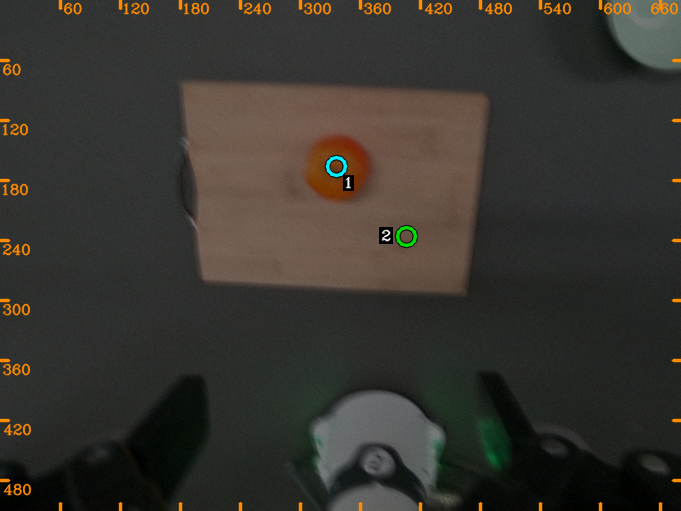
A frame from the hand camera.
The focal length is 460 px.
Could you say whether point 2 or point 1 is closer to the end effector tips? point 1
